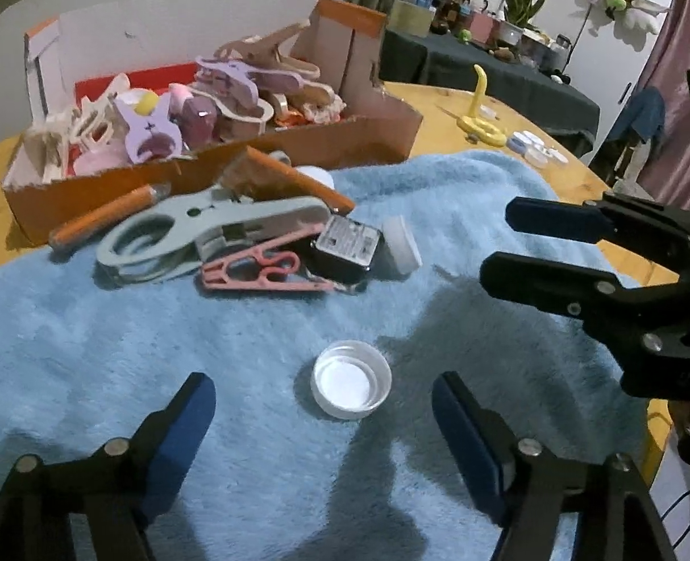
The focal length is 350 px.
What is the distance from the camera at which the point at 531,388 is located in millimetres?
163

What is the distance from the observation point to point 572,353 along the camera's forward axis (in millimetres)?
186

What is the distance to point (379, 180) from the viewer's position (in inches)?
8.95

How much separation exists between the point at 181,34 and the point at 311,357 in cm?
32.9

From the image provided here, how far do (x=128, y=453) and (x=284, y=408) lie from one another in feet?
0.249

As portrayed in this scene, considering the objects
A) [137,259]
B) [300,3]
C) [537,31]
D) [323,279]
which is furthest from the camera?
[537,31]

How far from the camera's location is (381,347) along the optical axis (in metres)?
0.162

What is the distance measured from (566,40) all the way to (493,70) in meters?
0.829

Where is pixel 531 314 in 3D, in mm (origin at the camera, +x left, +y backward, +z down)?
(-118, -198, 21)

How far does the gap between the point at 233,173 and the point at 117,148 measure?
0.401ft

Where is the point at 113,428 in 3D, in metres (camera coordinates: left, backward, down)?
(0.090, -0.105, 0.058)

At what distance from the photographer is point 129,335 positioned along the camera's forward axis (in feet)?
0.431

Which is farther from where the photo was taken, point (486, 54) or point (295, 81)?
point (486, 54)

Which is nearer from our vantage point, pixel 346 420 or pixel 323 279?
pixel 346 420

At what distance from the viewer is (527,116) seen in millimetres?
853

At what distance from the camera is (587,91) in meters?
1.113

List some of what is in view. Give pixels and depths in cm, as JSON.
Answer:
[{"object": "blue towel", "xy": [38, 356], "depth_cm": 10.9}, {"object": "box", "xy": [221, 174], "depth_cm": 15.3}]

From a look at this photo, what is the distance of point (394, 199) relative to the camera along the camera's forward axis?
0.779 ft
